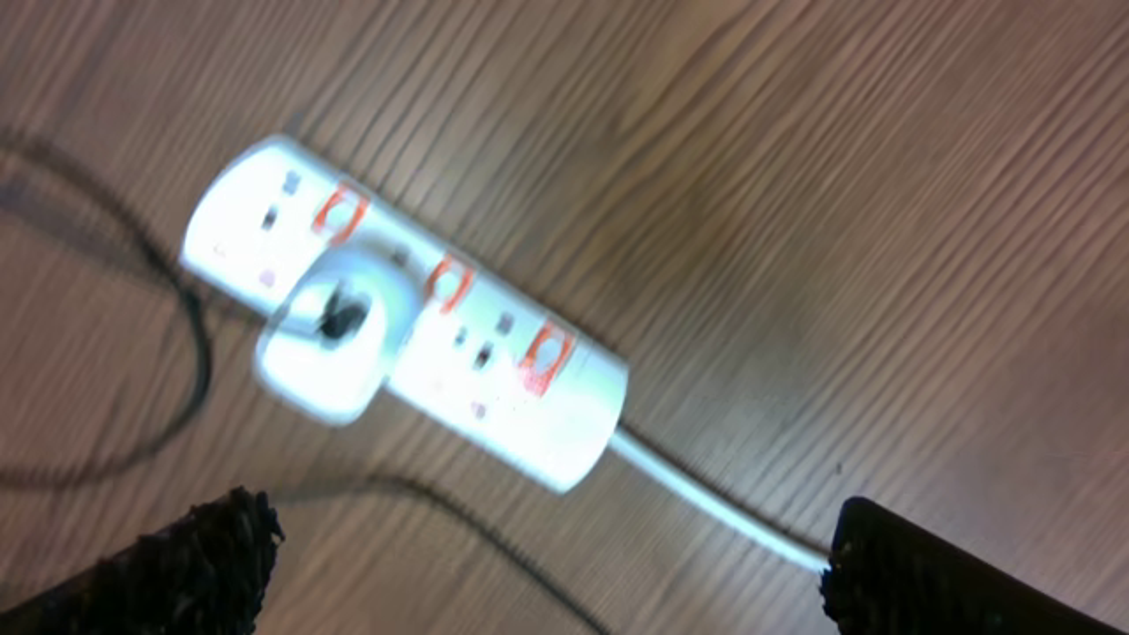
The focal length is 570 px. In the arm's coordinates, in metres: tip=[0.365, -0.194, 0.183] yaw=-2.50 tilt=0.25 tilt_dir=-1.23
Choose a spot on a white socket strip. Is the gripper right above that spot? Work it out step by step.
White socket strip: pixel (496, 367)
Where the gripper would land: (534, 319)
Offset right in the picture ≈ -0.018 m
Offset up in the picture ≈ -0.022 m
Picture right, in the arm's axes = (cos(yaw), sin(yaw)) = (cos(-2.50), sin(-2.50)) = (-0.801, -0.598)
Picture up, in the arm's axes = (-sin(yaw), cos(yaw)) = (0.598, -0.801)
Move = offset right × picture right + offset up × picture up = -0.018 × (-0.801, -0.598) + (-0.022) × (0.598, -0.801) = (0.001, 0.028) m
New position = tip + move = (0.365, -0.194) + (0.001, 0.028) = (0.366, -0.166) m
Length of the move = √(0.001² + 0.028²) = 0.028 m
Lined up (within 0.02 m)? 0.028 ≥ 0.02, so no
